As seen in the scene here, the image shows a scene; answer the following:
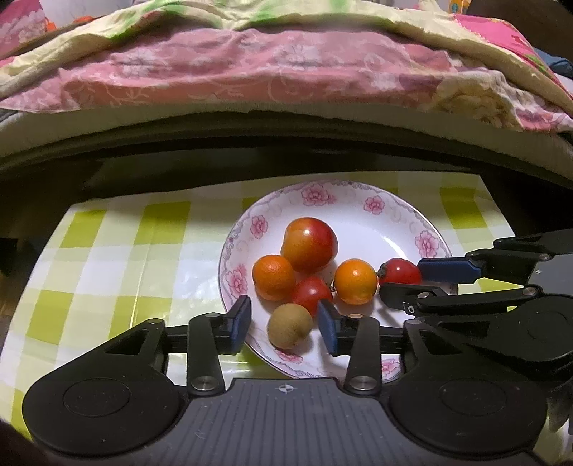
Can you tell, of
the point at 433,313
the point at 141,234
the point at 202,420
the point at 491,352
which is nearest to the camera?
the point at 202,420

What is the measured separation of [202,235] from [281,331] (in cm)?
13.4

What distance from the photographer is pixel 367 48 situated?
196mm

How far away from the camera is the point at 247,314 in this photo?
0.430ft

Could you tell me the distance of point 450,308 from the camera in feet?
0.366

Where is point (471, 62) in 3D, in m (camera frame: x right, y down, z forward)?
(0.225, -0.218, 0.209)

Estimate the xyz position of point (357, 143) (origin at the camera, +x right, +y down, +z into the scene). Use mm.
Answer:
(74, -103, 260)

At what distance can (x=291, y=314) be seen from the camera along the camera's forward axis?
15.3 centimetres

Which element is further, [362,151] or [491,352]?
[362,151]

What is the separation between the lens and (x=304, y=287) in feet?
0.595

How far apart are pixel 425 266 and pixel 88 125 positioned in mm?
373

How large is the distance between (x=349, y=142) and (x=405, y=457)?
27.1 centimetres

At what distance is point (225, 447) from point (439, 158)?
0.316 meters

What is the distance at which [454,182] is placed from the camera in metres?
0.267

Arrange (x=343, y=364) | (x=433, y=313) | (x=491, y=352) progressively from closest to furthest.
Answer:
1. (x=491, y=352)
2. (x=433, y=313)
3. (x=343, y=364)

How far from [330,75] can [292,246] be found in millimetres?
147

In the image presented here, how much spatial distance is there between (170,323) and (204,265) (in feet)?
0.196

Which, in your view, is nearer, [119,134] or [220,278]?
[220,278]

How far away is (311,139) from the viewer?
260mm

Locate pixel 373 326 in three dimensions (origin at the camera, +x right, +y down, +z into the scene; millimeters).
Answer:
(34, 32, 96)

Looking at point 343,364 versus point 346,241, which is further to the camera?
point 346,241

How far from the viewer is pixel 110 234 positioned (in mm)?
243

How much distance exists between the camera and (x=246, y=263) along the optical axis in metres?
0.205
